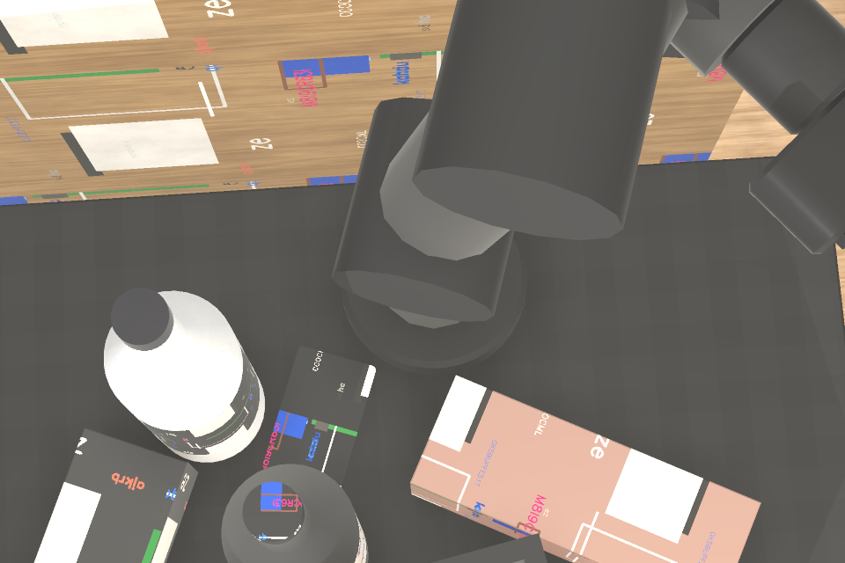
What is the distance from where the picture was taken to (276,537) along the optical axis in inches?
37.49

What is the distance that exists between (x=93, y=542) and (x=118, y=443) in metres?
0.06

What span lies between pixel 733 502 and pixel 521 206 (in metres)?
0.41

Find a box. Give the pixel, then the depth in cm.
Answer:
(573, 486), 118.7 cm

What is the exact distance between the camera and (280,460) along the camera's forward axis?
4.140ft

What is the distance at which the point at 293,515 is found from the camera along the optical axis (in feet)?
3.13

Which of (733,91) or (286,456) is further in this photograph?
(733,91)

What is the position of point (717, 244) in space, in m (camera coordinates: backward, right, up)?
(-1.292, 0.199, 0.025)

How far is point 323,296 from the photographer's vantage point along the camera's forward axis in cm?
128.6

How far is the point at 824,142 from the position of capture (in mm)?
898

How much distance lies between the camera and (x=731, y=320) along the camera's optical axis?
1.28 meters

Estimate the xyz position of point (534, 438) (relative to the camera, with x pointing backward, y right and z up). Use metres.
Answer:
(-1.193, 0.070, -0.098)

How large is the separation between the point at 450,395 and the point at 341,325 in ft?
0.38

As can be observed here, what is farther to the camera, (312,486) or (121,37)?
(121,37)

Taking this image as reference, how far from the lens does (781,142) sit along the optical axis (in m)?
2.06

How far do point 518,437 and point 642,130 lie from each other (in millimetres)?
395

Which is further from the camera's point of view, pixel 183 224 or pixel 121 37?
pixel 121 37

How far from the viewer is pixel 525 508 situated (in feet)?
3.88
